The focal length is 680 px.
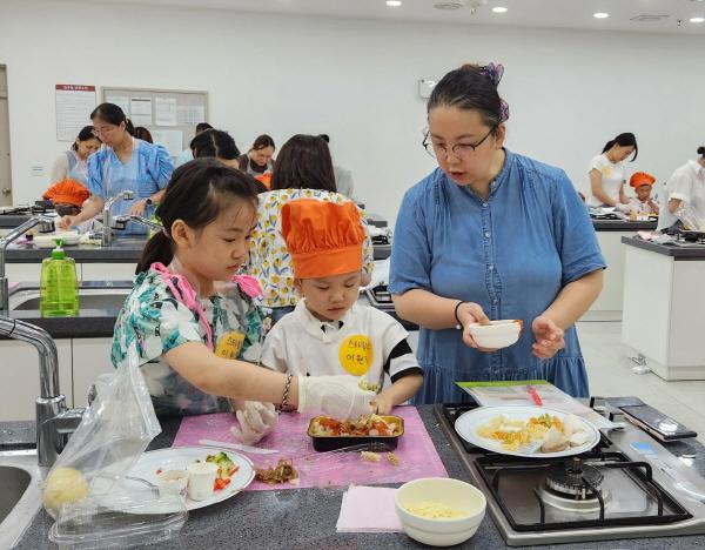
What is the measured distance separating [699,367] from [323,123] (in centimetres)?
504

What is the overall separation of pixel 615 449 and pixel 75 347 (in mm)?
1846

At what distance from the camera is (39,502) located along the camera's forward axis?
111 cm

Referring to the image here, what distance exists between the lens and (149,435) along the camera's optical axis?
1033 mm

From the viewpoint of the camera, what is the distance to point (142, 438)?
103cm

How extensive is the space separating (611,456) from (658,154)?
844 cm

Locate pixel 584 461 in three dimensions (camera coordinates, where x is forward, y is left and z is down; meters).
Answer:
(1.22, -0.41, 0.33)

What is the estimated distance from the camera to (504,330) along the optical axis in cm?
140

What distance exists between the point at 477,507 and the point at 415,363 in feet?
2.12

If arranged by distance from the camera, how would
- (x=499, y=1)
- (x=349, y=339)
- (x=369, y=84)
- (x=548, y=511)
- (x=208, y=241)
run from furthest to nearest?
(x=369, y=84), (x=499, y=1), (x=349, y=339), (x=208, y=241), (x=548, y=511)

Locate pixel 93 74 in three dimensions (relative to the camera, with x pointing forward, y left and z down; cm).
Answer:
(741, 282, -218)

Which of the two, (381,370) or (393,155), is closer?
(381,370)

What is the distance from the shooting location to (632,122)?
8617 millimetres

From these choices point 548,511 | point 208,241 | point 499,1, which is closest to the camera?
point 548,511

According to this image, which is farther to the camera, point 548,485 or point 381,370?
point 381,370

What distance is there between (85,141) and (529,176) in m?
5.30

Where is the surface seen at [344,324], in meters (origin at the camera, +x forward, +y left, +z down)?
(1.71, 0.02, 0.13)

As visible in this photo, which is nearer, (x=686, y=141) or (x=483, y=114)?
(x=483, y=114)

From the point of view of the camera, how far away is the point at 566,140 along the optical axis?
8.52m

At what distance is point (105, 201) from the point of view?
4.17m

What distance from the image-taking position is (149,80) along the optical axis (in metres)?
7.54

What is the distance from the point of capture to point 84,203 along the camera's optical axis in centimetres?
460

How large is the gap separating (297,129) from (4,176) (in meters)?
3.26
